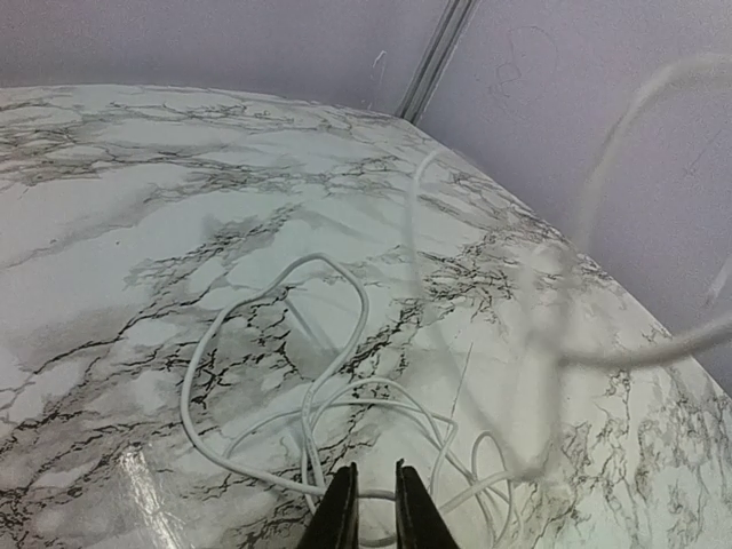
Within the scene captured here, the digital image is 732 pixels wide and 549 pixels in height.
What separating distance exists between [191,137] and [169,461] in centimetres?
25.6

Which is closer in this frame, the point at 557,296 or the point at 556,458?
the point at 556,458

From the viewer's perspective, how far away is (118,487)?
0.279 ft

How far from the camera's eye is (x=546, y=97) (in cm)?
49.0

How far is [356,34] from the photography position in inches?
19.26

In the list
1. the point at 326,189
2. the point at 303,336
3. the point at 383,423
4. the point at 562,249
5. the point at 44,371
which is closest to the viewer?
the point at 44,371

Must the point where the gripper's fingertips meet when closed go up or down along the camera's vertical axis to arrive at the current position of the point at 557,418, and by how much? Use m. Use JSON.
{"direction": "down", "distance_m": 0.020}

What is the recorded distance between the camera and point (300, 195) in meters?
0.261

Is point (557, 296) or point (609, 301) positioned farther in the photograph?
point (609, 301)

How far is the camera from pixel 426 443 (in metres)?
0.143

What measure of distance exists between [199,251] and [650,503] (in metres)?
0.279

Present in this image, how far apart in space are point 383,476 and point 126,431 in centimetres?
8.9

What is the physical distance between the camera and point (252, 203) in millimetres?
230

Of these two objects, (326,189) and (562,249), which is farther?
(562,249)

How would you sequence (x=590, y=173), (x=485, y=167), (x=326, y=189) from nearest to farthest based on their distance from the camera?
(x=326, y=189)
(x=590, y=173)
(x=485, y=167)

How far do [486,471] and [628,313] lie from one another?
31.0cm

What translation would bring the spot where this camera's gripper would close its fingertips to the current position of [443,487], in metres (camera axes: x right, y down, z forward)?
(0.025, 0.024, 0.036)

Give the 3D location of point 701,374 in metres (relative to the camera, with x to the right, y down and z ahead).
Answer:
(0.374, 0.105, 0.321)

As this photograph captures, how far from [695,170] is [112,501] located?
59.8 cm

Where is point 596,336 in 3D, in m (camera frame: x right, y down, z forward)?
(0.181, 0.044, 0.276)

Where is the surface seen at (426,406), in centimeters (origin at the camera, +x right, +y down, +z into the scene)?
(2.3, 5.3, 15.9)

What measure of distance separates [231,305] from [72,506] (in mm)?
104

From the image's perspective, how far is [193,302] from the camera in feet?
0.500

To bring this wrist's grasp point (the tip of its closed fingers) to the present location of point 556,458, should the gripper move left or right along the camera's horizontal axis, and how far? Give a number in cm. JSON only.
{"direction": "right", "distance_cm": 8.8}

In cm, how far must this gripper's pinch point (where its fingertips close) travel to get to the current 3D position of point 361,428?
4.6

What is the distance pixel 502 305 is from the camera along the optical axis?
0.819 feet

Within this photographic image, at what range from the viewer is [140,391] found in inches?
4.41
